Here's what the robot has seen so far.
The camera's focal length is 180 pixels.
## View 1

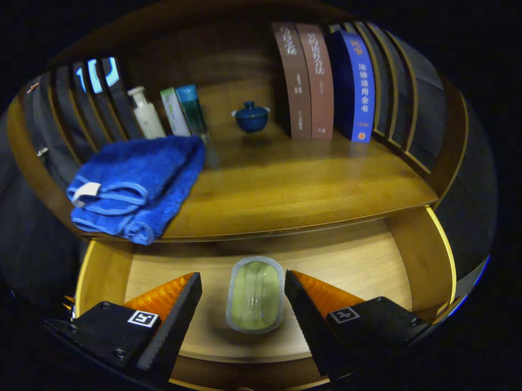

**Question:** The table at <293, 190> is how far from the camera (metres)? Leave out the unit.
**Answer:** 0.194

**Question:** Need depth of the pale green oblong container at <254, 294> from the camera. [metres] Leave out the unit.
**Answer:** 0.211

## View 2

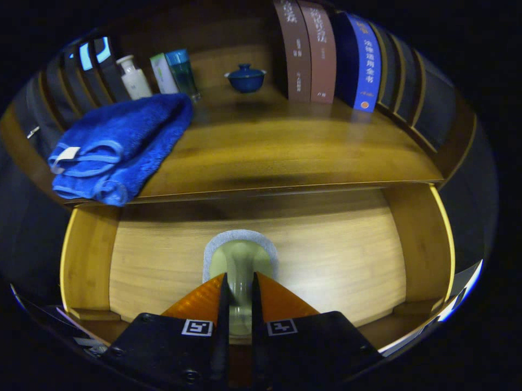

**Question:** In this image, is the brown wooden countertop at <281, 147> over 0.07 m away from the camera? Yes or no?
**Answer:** Yes.

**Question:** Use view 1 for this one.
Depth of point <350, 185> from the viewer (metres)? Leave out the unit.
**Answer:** 0.191

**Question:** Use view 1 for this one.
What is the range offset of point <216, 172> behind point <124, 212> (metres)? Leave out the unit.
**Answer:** 0.096

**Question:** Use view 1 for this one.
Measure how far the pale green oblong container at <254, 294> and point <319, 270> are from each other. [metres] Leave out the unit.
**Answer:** 0.103

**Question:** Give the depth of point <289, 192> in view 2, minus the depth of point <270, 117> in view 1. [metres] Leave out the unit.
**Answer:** -0.259

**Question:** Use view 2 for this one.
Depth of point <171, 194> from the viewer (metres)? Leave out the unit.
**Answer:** 0.137

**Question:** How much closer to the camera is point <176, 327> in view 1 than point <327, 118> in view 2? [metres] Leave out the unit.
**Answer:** 0.144

